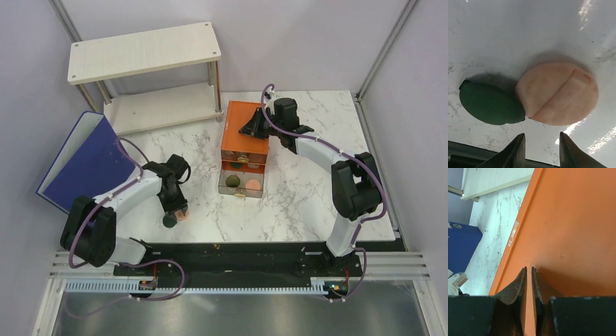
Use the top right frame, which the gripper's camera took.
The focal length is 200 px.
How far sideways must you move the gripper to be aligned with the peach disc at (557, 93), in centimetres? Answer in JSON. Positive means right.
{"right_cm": 1.1}
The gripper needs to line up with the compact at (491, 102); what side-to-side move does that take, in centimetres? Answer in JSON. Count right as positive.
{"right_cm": -3.8}
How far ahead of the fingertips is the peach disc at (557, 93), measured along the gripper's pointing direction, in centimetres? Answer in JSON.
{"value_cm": 1.5}
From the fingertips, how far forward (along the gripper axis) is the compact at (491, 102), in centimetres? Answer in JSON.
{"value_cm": 1.9}
